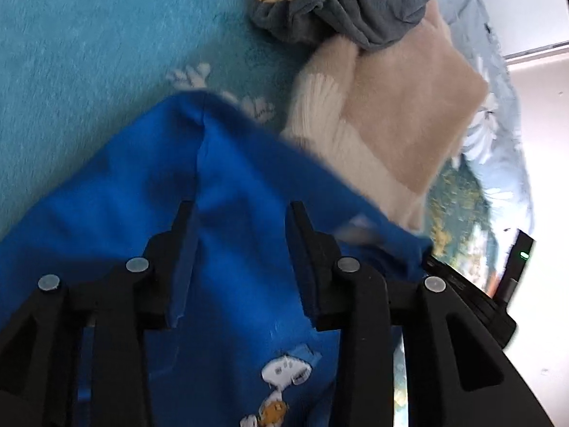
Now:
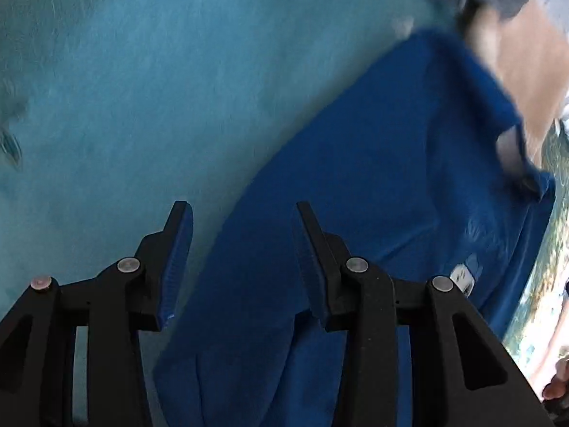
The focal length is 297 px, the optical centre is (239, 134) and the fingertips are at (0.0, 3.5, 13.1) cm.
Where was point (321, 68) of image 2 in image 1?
[48, 151]
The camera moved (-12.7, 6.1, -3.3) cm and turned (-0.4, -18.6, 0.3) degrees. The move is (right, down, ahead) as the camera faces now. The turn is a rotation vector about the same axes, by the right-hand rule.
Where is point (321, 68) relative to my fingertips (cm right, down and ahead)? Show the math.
Match in image 1: (48, 151)
Lens distortion: too large to triangulate
Depth by eye ≈ 21.9 cm
Right of the camera ≈ 6.4 cm
Down from the camera ≈ -5.1 cm
From the fingertips = (right, down, depth) - fingertips = (6.4, -5.1, 21.9) - (0.0, 3.5, 13.1) = (6.4, -8.6, 8.8) cm
Between the fingers? no
